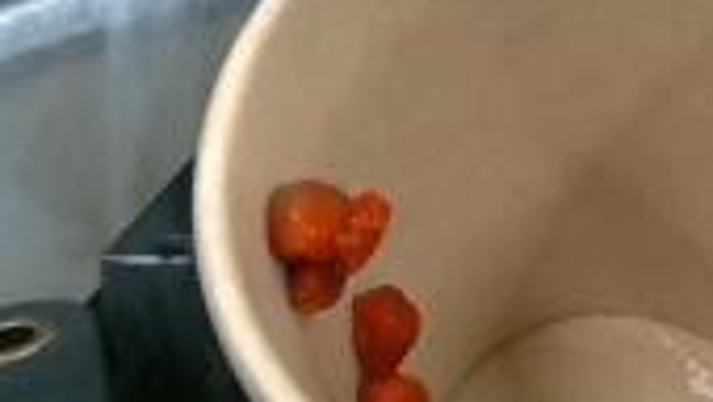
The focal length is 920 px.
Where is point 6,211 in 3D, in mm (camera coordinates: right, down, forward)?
(-74, 1, 219)

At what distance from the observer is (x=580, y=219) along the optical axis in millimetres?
146

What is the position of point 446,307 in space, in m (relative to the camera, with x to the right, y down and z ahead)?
(0.014, 0.016, 0.139)

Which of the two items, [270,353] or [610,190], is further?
[610,190]

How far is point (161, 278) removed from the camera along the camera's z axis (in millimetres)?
77

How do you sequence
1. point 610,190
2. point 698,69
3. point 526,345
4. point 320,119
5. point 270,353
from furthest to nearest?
point 526,345 > point 610,190 > point 698,69 > point 320,119 > point 270,353

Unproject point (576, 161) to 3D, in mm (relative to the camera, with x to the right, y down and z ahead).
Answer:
(33, -6, 133)

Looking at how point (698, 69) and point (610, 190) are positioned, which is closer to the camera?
point (698, 69)

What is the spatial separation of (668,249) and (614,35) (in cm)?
5.0

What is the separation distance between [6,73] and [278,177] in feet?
0.427

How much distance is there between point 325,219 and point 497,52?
0.039 meters

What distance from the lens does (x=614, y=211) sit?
0.143 meters

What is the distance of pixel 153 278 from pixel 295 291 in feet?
0.039

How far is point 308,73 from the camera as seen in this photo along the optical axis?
86mm

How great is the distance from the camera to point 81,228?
24.2 cm

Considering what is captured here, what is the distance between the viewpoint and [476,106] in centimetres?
11.5

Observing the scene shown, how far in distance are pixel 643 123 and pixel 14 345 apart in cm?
8.5

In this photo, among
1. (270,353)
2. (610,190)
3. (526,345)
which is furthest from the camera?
(526,345)

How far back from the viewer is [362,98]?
0.314 ft

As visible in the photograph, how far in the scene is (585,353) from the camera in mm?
160

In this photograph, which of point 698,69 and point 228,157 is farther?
point 698,69

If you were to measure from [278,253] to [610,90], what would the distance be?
0.194ft

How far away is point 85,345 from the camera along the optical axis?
71 millimetres
